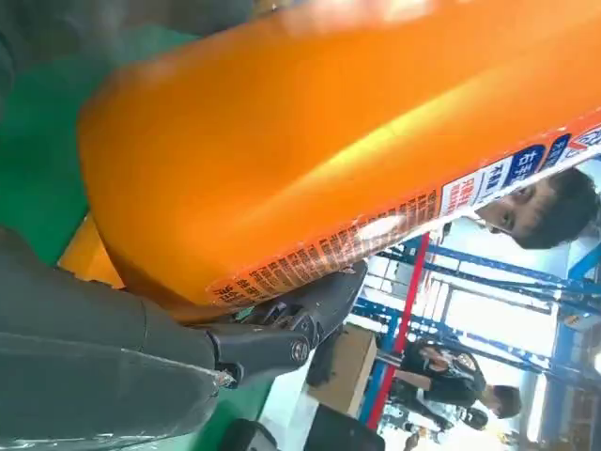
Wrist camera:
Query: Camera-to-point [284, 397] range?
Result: roughly 78.6 centimeters
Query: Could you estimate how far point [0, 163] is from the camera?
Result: roughly 23.3 centimeters
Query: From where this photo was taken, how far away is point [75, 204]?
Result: roughly 28.6 centimeters
